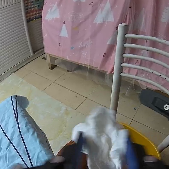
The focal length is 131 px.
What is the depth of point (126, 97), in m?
1.336
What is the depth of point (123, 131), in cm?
12.9
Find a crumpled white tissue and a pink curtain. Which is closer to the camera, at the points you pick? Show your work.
Crumpled white tissue: pixel (102, 145), depth ≈ 12.0 cm
Pink curtain: pixel (144, 11), depth ≈ 83.7 cm
Compare the depths: 12.0 < 83.7
Answer: crumpled white tissue
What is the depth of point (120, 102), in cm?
128.5
